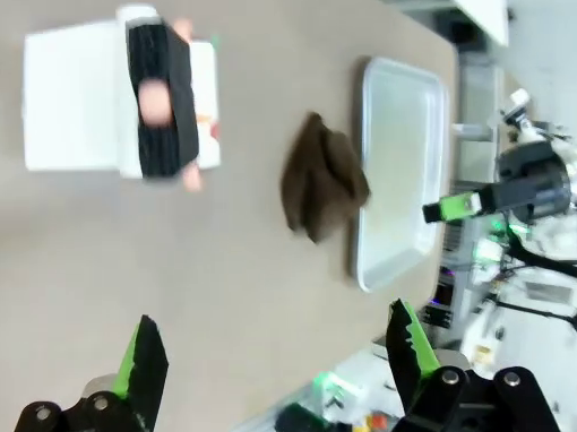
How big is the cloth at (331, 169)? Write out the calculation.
Physical size ≈ 12.5 cm
Endpoints: (300, 228), (348, 138)
Apparent size = √((348 − 300)² + (228 − 138)²) = 102 px
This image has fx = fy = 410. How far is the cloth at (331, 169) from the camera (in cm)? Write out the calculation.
Depth = focal length × physical size ÷ apparent size = 410 × 12.5 ÷ 102 = 50.2 cm
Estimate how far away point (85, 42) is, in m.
0.245
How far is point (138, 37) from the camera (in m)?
0.175
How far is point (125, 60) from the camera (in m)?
0.232
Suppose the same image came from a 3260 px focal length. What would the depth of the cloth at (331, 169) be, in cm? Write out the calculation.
Depth = focal length × physical size ÷ apparent size = 3260 × 12.5 ÷ 102 = 399.5 cm
